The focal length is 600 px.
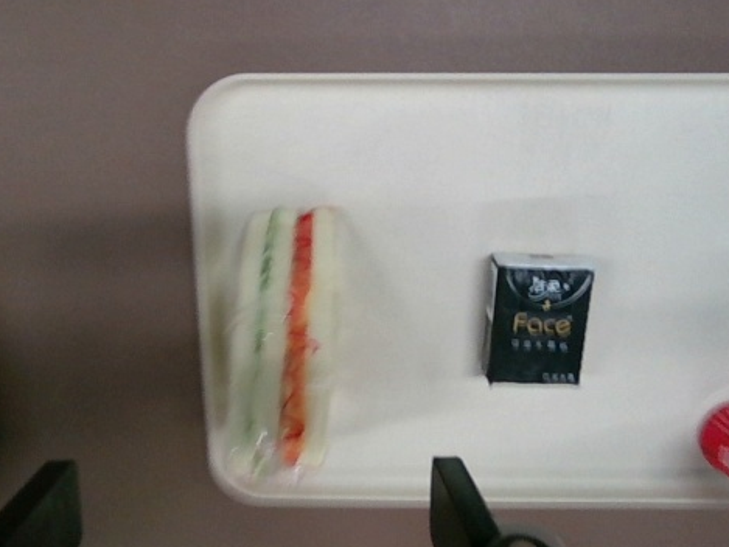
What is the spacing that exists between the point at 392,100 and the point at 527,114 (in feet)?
0.24

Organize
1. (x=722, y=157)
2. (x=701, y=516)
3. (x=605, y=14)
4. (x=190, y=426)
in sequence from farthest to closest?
1. (x=701, y=516)
2. (x=190, y=426)
3. (x=722, y=157)
4. (x=605, y=14)

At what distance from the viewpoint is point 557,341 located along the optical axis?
343 millimetres

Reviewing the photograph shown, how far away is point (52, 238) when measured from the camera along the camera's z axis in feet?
1.13

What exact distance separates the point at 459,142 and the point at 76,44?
21.4 cm

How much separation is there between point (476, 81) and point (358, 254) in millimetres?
114

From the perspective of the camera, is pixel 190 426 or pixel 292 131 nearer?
pixel 292 131

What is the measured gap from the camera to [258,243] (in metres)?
0.34

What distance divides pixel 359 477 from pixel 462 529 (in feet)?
0.93

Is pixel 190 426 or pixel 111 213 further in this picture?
pixel 190 426

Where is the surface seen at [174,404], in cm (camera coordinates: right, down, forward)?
(-12.0, 8.3, 37.5)

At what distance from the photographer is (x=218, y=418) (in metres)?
0.38

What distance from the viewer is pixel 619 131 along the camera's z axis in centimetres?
33.5

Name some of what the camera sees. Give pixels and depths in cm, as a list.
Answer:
- tray (641, 167): 34.0 cm
- sandwich (283, 339): 33.8 cm
- small black box (540, 319): 33.9 cm

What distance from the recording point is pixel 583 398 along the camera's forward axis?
0.38 meters

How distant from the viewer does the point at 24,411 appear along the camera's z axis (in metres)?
0.37

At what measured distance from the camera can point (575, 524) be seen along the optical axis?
0.41 m

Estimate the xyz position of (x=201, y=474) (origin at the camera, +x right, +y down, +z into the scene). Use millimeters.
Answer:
(-107, 132, 389)
